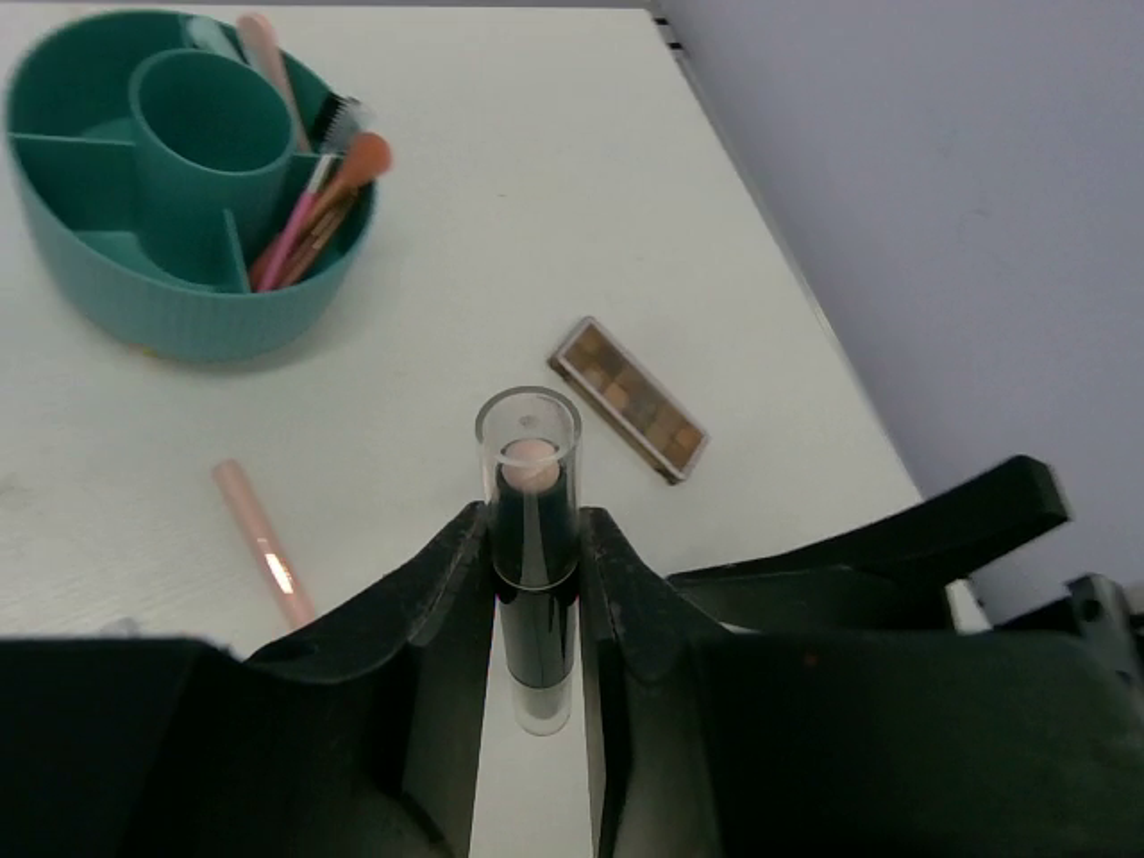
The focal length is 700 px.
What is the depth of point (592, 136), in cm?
58.3
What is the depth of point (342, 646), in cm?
7.5
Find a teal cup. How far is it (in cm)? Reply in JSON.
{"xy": [211, 124], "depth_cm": 32.2}
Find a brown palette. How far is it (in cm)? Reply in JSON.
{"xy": [590, 361], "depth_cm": 49.5}
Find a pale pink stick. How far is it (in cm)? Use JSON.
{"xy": [233, 481], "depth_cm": 35.4}
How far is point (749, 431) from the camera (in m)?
0.564
